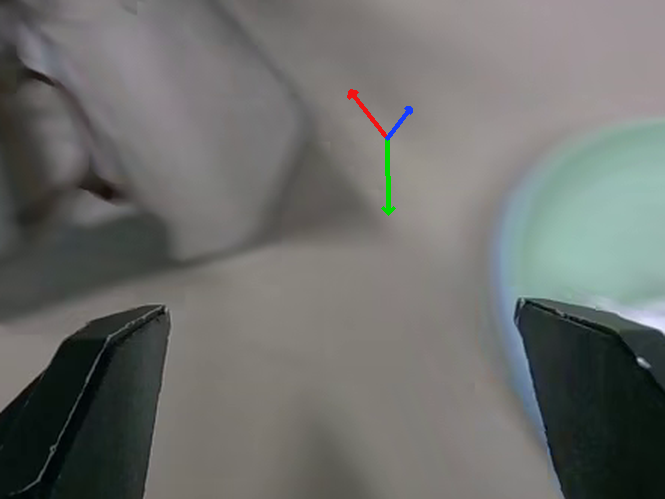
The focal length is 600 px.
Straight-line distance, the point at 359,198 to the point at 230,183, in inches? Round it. around 2 in
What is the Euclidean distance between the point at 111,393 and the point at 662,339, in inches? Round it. around 3 in
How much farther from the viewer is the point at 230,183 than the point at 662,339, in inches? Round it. around 5 in
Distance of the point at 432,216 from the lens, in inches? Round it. around 8 in
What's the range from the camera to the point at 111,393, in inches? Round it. around 3 in
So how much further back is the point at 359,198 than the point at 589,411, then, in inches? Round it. around 5 in
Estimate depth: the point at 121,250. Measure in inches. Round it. around 7 in
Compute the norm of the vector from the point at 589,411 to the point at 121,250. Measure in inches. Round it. around 6 in
